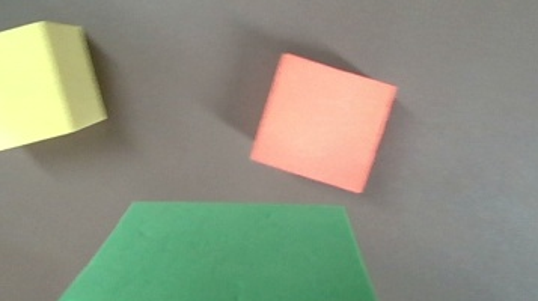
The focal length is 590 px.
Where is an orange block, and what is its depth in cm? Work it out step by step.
Location: (326, 113)
Edges: (265, 105), (379, 140)
Size in the image = sqrt((379 - 265)^2 + (140 - 105)^2) = 119 px
Real size ≈ 6.3 cm
Depth = focal length * real size / size in the image = 590 * 6.3 / 119 = 31.2 cm
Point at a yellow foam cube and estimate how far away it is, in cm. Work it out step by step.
Location: (20, 86)
Edges: (5, 30), (34, 141)
Size in the image = sqrt((34 - 5)^2 + (141 - 30)^2) = 115 px
Real size ≈ 5.9 cm
Depth = focal length * real size / size in the image = 590 * 5.9 / 115 = 30.3 cm
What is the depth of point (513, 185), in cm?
37.2
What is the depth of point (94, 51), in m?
0.365
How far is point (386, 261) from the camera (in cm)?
38.1
